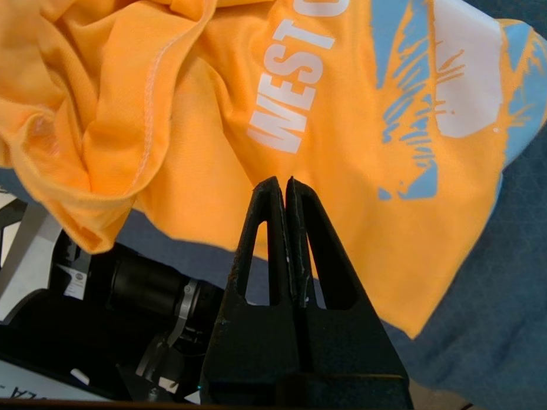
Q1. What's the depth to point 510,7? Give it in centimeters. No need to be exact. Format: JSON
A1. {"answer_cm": 18}

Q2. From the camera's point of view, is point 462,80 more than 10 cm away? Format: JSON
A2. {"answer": true}

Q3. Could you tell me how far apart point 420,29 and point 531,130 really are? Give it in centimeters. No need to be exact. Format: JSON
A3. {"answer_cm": 6}

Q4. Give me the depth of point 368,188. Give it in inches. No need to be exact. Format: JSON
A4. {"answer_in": 7}

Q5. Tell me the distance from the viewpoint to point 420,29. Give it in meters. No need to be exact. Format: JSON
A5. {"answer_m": 0.16}

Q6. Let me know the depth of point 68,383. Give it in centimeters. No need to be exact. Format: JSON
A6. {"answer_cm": 34}

